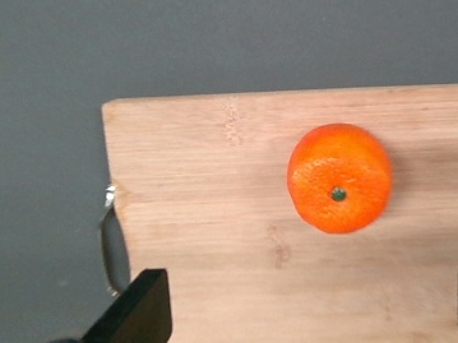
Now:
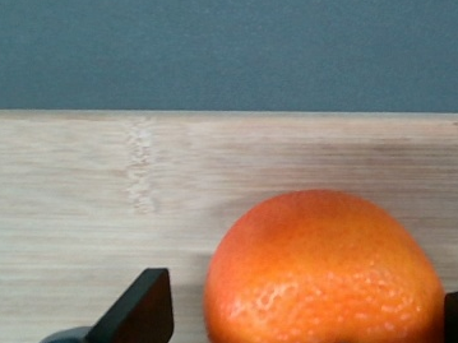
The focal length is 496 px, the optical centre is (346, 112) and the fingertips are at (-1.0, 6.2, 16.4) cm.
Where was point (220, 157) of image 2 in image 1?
[271, 114]
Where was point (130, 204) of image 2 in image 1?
[227, 141]
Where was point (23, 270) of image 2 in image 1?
[175, 177]
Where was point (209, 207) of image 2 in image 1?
[267, 140]
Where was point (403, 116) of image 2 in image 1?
[362, 89]
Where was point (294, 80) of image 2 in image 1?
[306, 73]
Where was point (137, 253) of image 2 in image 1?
[232, 165]
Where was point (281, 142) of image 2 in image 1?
[301, 105]
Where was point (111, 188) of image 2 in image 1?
[217, 133]
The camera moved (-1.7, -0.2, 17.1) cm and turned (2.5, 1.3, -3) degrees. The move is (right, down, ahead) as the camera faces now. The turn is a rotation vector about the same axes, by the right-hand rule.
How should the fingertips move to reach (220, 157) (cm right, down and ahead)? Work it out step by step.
In image 1: (271, 114)
Lens distortion: small
Without the rotation = (271, 114) rotated by (-2.5, -1.3, 3) degrees = (259, 131)
Disparity in x = 259 - 220 = 39 px
Pixels from centre = 259 - 346 = -87 px
Depth = (focal length · move right - pixels from centre · move ahead) / disparity = (496 · (-1.7) - (-87) · 17.1) / 39 = (-843.2 - (-1487.7)) / 39 = 644.5 / 39 = 16.5 cm
Right of the camera = (x - centre x) · depth / focal length = (220 - 346) · 16.5 / 496 = -4.2 cm
Down from the camera = (y - centre y) · depth / focal length = (157 - 112) · 16.5 / 496 = 1.5 cm
From the fingertips = (right, down, depth) - fingertips = (-4.2, 1.5, 16.5) - (-1.0, 6.2, 16.4) = (-3.2, -4.7, 0.1) cm
Between the fingers? no
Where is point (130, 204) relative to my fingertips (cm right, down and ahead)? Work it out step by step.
In image 1: (227, 141)
Lens distortion: small
Without the rotation = (227, 141) rotated by (-2.5, -1.3, 3) degrees = (213, 156)
Disparity in x = 213 - 130 = 83 px
Pixels from centre = 213 - 346 = -133 px
Depth = (focal length · move right - pixels from centre · move ahead) / disparity = (496 · (-1.7) - (-133) · 17.1) / 83 = (-843.2 - (-2274.3)) / 83 = 1431.1 / 83 = 17.2 cm
Right of the camera = (x - centre x) · depth / focal length = (130 - 346) · 17.2 / 496 = -7.5 cm
Down from the camera = (y - centre y) · depth / focal length = (204 - 112) · 17.2 / 496 = 3.2 cm
From the fingertips = (right, down, depth) - fingertips = (-7.5, 3.2, 17.2) - (-1.0, 6.2, 16.4) = (-6.5, -3.0, 0.8) cm
Between the fingers? no
